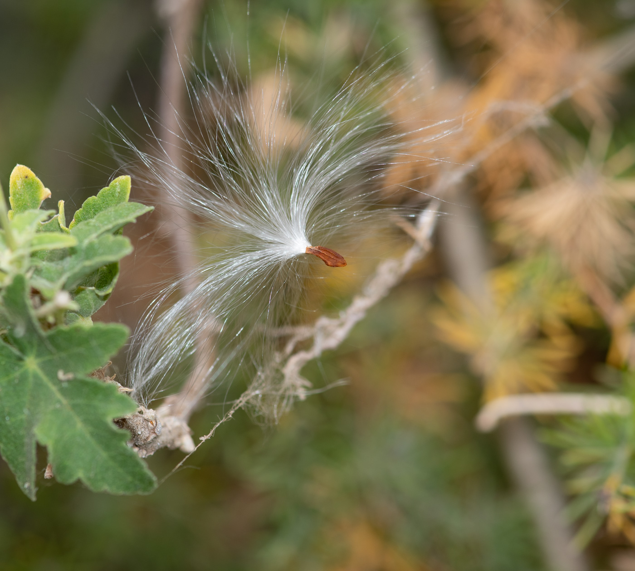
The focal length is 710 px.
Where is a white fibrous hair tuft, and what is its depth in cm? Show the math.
Location: (259, 216)
Edge pixels: (147, 401), (378, 63)
Apparent size = sqrt((378 - 147)^2 + (401 - 63)^2) = 409 px
True size: about 5.9 cm
Depth = focal length * true size / apparent size = 710 * 5.9 / 409 = 10.2 cm
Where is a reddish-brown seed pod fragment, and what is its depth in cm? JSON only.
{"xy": [327, 256], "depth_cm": 8.7}
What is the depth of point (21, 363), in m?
0.075
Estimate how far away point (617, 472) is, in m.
0.115
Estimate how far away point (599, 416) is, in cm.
12.0
